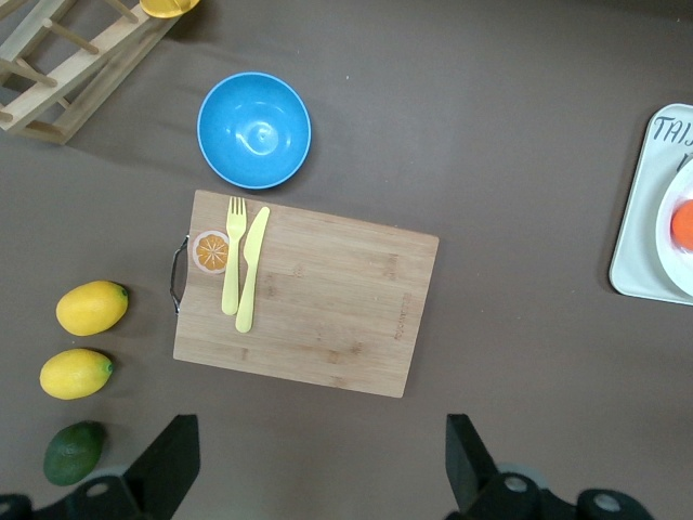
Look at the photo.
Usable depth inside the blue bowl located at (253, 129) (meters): 0.039 m
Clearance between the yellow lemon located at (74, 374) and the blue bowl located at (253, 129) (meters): 0.294 m
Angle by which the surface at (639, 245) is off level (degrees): 1 degree
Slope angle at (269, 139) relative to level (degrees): 2 degrees
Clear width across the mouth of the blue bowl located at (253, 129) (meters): 0.126 m
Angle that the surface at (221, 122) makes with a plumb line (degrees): 44 degrees
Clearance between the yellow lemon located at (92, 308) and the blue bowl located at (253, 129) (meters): 0.202 m
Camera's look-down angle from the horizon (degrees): 81 degrees
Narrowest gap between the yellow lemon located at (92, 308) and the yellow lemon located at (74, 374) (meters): 0.031 m
